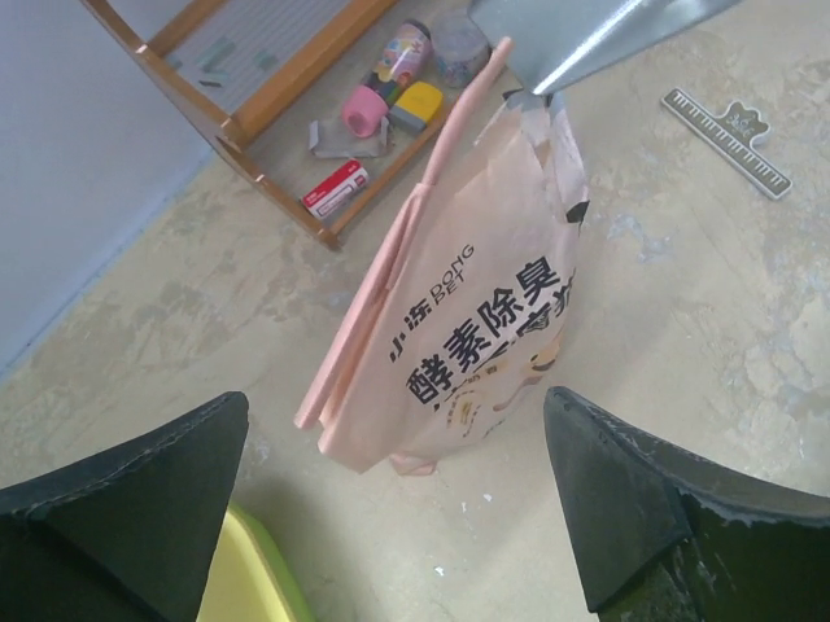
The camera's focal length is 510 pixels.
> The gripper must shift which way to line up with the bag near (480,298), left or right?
Right
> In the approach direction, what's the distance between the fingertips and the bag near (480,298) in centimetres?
9.9 centimeters
